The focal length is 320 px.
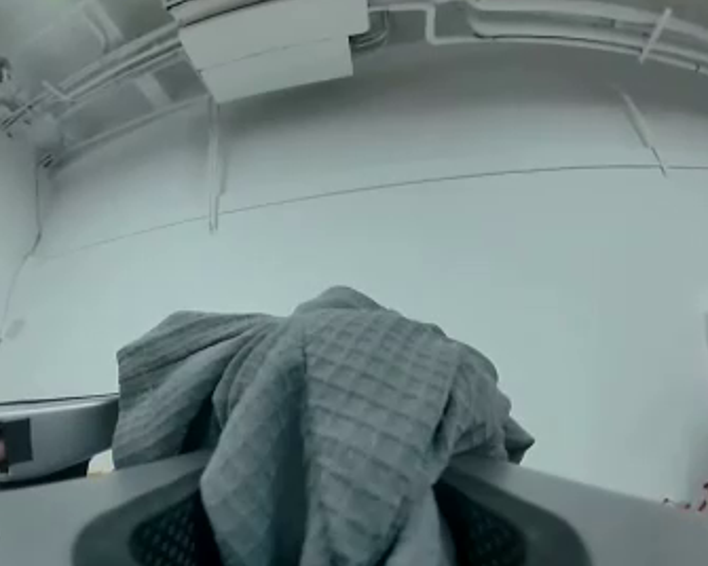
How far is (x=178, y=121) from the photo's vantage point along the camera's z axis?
2024 millimetres

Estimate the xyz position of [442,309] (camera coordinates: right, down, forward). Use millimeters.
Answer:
(386, 114, 1371)

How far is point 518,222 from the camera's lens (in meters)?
1.466

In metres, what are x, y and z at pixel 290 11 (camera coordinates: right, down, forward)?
(-0.290, -1.357, 1.283)

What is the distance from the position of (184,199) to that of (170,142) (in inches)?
24.14

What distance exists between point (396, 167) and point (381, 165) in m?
0.081

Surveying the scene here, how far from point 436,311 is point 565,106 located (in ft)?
5.272

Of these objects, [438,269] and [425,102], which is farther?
[425,102]

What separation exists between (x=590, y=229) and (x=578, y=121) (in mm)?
778

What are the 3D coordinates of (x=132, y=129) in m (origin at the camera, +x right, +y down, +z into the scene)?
(-1.671, -1.180, 1.959)

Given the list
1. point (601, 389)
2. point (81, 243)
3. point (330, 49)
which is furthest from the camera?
point (81, 243)

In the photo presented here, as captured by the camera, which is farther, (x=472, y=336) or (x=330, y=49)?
(x=330, y=49)

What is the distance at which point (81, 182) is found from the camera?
6.504ft

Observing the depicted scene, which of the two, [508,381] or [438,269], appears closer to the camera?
[508,381]

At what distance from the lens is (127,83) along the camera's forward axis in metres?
1.653

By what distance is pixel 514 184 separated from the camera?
1.539m

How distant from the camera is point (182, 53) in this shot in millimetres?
1574

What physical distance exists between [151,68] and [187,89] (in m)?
0.381

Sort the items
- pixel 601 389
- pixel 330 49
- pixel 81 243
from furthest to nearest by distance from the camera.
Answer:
pixel 81 243, pixel 330 49, pixel 601 389

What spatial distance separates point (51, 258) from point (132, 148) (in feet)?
3.417

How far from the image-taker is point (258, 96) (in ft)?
6.638

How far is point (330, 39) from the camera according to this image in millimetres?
1456

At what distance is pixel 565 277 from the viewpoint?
1.349 meters
